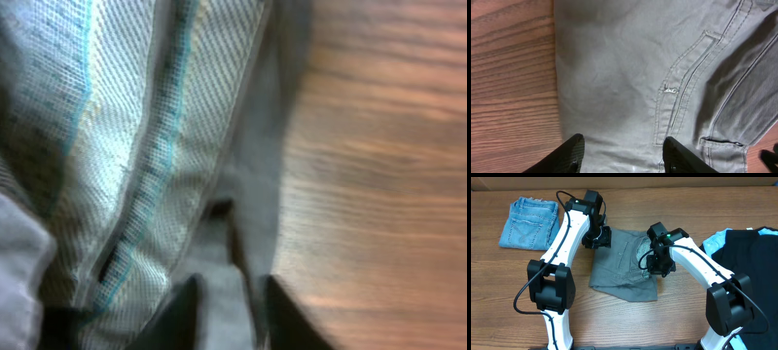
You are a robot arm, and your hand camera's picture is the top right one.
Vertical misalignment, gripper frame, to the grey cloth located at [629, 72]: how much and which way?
0.6 centimetres up
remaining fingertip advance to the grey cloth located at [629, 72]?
10.5 centimetres
